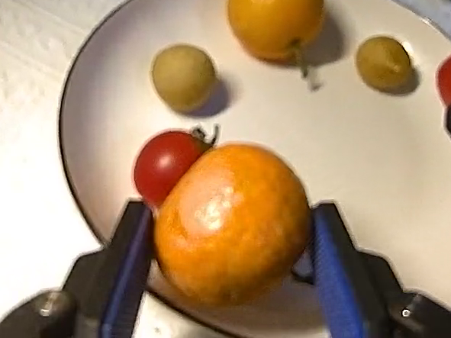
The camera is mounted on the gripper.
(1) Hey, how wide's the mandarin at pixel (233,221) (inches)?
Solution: 1.6 inches.
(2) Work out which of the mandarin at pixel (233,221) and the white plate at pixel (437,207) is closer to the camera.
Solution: The mandarin.
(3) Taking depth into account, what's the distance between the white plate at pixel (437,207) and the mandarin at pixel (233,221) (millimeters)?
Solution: 105 millimeters.
